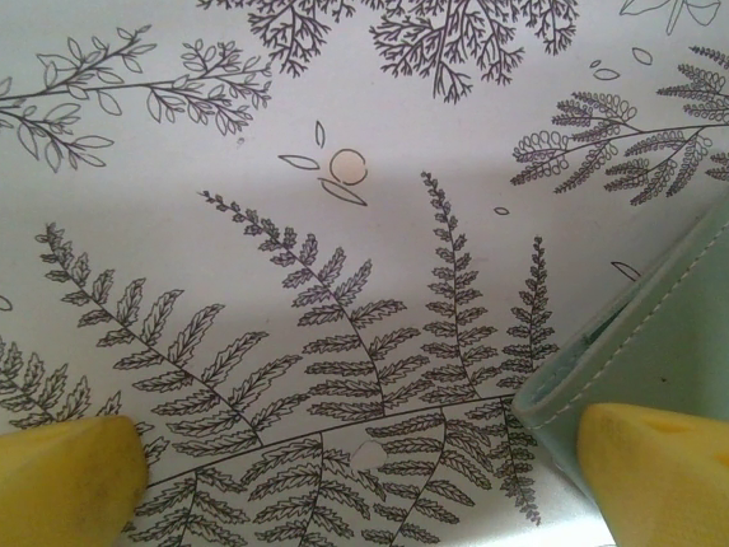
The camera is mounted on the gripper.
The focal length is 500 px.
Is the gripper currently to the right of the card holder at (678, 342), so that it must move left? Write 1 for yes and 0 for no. 0
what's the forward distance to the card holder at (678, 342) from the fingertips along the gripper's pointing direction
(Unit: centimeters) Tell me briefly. 0.9 cm from the fingertips.
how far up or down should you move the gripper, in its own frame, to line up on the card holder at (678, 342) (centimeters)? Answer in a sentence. Move 1.2 cm up.
